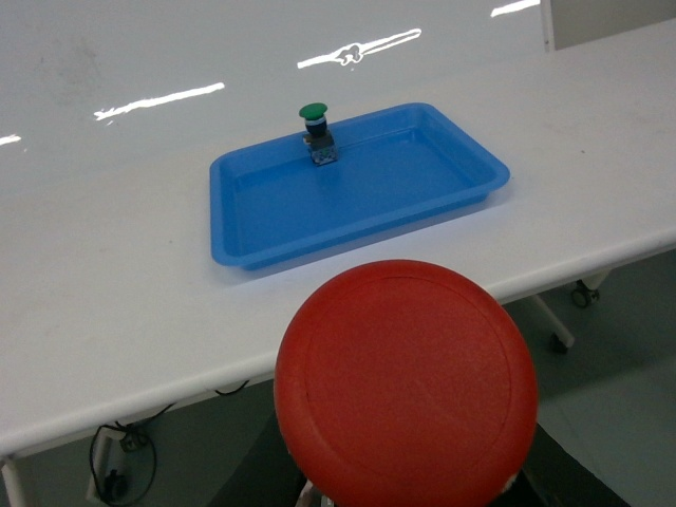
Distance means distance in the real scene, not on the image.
Distance (the spot at (280, 288), the spot at (527, 232)): 25.4 centimetres
dist the spot at (179, 97) to the spot at (425, 411): 77.3 centimetres
the spot at (397, 18) depth value: 72.8 centimetres
the spot at (280, 288) distance from viewpoint: 42.5 centimetres
the spot at (241, 220) camera distance: 52.2 centimetres
the spot at (241, 220) → the spot at (397, 18) length: 47.5 centimetres
d_depth(the spot at (38, 51), the spot at (527, 232)): 23.1 centimetres
